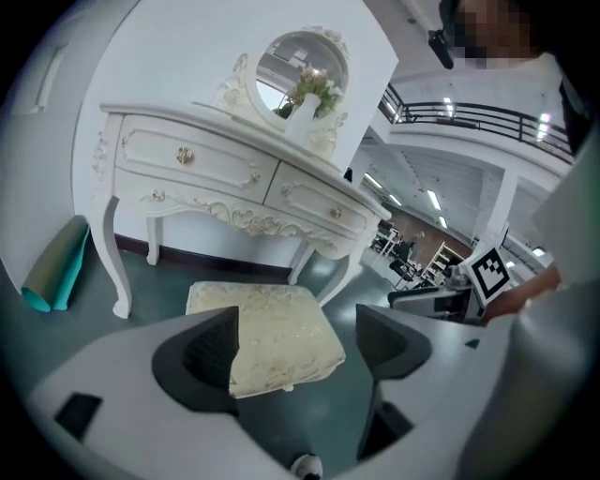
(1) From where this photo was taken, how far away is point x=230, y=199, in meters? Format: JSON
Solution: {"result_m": 0.314}
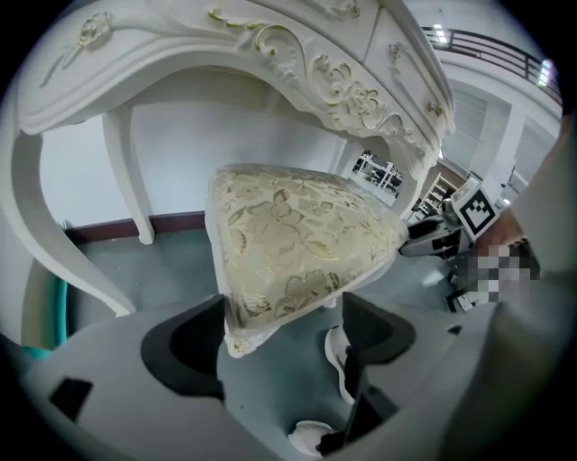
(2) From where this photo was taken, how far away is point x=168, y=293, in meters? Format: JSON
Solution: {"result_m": 0.358}
